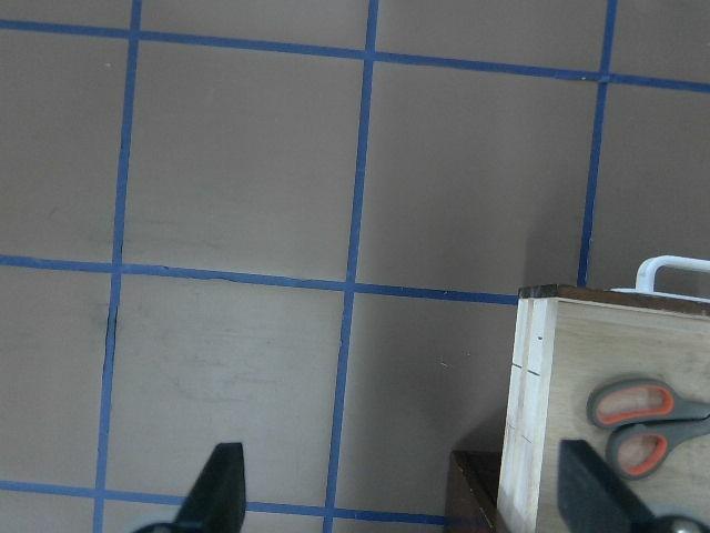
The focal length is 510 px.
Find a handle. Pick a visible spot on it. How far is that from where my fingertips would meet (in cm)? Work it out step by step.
Where the fingertips would meet: at (397, 452), depth ~ 16.0 cm
Handle: at (639, 446), depth ~ 41.9 cm
Ahead = object depth - fingertip depth = 41.9 - 16.0 = 25.9 cm
Right of the fingertips ~ 21.7 cm
Down from the fingertips ~ 9.0 cm
Total distance = sqrt(ahead**2 + right**2 + down**2) = sqrt(25.9**2 + 21.7**2 + 9.0**2) = 35.0 cm
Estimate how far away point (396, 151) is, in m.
0.531
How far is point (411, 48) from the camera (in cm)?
52.8
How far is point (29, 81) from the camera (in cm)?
52.4
